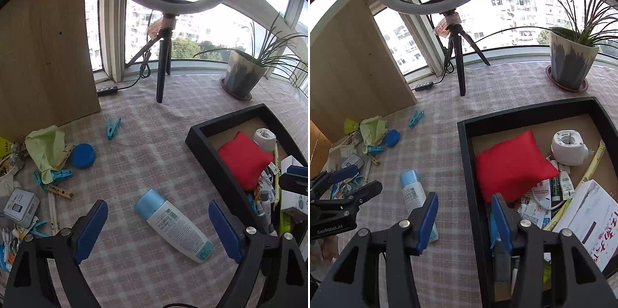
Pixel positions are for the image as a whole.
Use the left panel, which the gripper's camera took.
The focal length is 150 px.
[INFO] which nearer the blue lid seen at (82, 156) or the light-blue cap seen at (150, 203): The light-blue cap.
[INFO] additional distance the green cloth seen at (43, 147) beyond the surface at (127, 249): 3.3cm.
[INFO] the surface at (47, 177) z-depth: 20.5cm.
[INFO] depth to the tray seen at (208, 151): 23.9cm.
